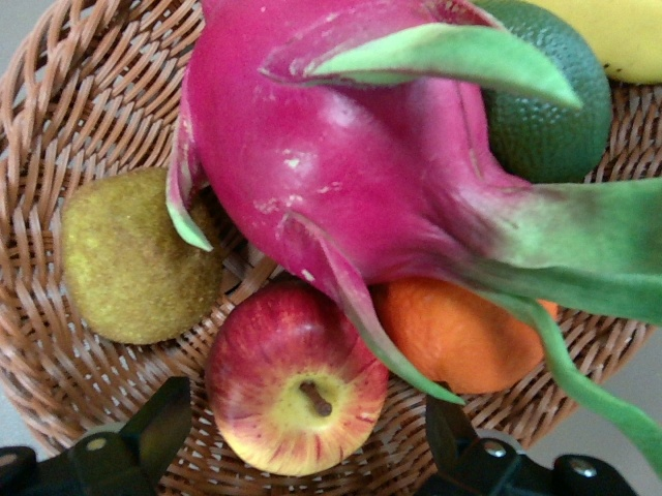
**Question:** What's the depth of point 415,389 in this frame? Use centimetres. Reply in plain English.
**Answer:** 20 cm.

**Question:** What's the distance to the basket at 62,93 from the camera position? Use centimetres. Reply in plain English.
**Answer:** That's 14 cm.

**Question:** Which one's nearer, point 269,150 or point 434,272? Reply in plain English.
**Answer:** Point 269,150 sits closer.

